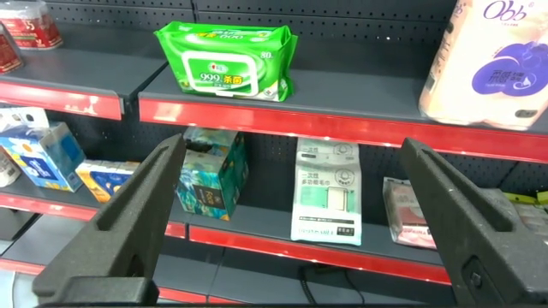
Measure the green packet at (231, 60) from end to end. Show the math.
Physical size: about 17.7 cm
Opposite edges: (168, 58), (289, 63)
Size in the image = sqrt((289 - 168)^2 + (63 - 58)^2) = 121 px
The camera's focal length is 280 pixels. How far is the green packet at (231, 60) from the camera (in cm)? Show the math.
Distance = focal length * physical size / size in the image = 280 * 17.7 / 121 = 41.0 cm
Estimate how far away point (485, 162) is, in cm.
75.2
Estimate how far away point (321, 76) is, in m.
0.511
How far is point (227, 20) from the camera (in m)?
0.628
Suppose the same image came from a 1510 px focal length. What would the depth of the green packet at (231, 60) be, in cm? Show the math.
Distance = focal length * physical size / size in the image = 1510 * 17.7 / 121 = 220.9 cm
